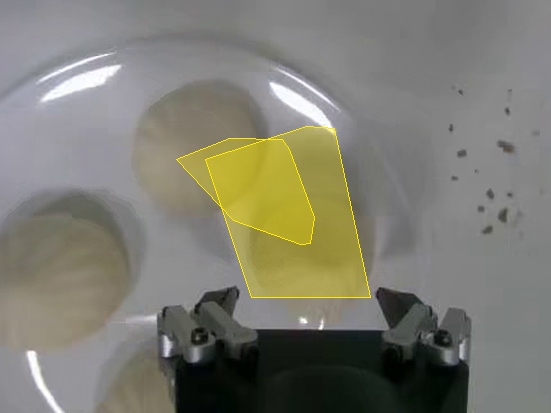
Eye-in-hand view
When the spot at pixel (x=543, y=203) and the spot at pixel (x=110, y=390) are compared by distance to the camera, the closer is the spot at pixel (x=110, y=390).
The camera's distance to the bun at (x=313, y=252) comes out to 263 mm.
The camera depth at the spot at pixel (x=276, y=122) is 256 mm.
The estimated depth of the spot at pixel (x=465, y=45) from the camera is 293 mm.
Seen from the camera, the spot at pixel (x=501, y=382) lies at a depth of 282 mm.
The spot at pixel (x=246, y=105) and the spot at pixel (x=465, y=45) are 191 mm apart.
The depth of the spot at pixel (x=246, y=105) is 253 mm.
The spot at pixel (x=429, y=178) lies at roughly 285 mm from the camera.
